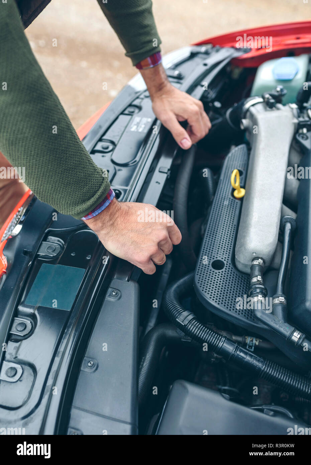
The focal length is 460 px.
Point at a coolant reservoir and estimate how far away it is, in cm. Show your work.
Position in the image: (282, 76)
Edge pixels: (252, 86), (307, 67)
Size in the image = √((307 − 252)² + (86 − 67)²) = 58 px
Physical size ≈ 15.0 cm
Distance = focal length × physical size / size in the image = 460 × 15.0 / 58 = 119.0 cm
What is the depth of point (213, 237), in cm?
90.0
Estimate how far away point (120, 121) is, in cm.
109.6
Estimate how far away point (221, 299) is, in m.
0.818
